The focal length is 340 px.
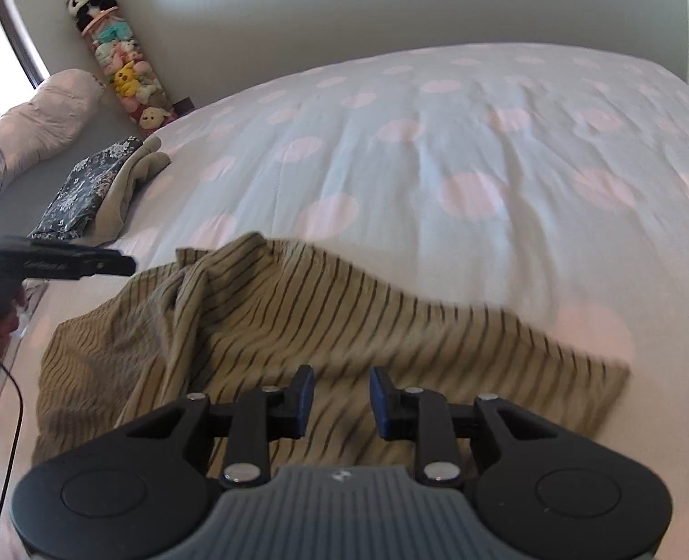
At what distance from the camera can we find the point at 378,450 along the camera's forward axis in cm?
18.1

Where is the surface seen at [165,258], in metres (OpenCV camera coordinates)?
(-0.231, -0.029, 0.396)

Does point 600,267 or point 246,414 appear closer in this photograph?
point 246,414

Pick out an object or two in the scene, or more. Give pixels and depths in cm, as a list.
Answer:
- pink-dotted bedsheet [440,145]: 38.0 cm

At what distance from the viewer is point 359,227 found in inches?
12.73

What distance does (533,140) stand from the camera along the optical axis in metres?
0.340

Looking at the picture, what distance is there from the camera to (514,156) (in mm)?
330

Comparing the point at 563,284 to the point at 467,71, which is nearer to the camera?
the point at 563,284

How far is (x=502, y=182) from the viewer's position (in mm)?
308

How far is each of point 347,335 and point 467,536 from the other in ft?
0.651

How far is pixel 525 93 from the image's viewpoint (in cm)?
42.9

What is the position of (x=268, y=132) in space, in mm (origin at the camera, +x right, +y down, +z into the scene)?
(-135, -263, 555)

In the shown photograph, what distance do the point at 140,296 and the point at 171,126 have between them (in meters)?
0.819

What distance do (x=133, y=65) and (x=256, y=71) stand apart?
73.1cm

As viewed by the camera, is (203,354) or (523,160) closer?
(203,354)

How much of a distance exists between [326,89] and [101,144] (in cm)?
158.1

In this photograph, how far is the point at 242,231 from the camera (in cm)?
37.8

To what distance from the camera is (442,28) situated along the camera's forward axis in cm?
117.6
